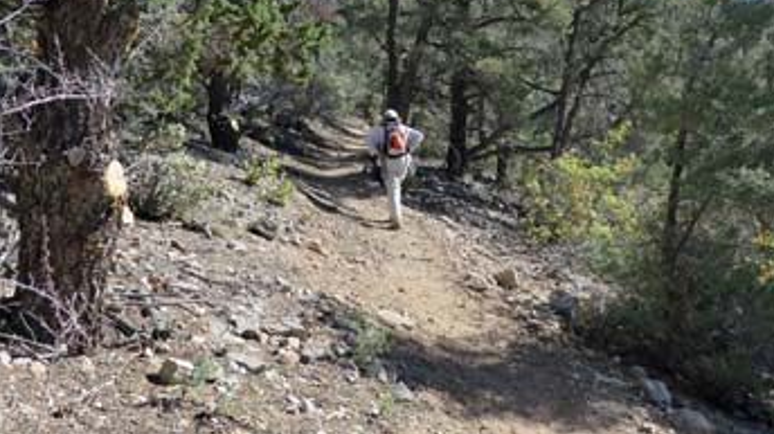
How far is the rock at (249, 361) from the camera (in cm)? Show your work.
Endpoints: (229, 351), (265, 369)
True span ≈ 26.4 cm
Span in pixels = √((265 - 229)² + (369 - 351)²) = 40 px
Focal length ≈ 740 px
Depth = focal length × true span / span in pixels = 740 × 26.4 / 40 = 488.4 cm
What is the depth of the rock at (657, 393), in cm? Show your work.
Endpoints: (650, 378), (666, 409)
True span ≈ 32.6 cm
Span in pixels = √((666 - 650)² + (409 - 378)²) = 35 px
Depth = focal length × true span / span in pixels = 740 × 32.6 / 35 = 689.3 cm
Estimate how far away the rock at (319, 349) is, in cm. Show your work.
Endpoints: (300, 351), (334, 351)
True span ≈ 25.2 cm
Span in pixels = 334 - 300 = 34 px
Depth = focal length × true span / span in pixels = 740 × 25.2 / 34 = 548.5 cm
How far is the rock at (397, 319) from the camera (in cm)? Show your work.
Endpoints: (376, 312), (414, 327)
True span ≈ 39.4 cm
Span in pixels = √((414 - 376)² + (327 - 312)²) = 41 px
Depth = focal length × true span / span in pixels = 740 × 39.4 / 41 = 711.1 cm
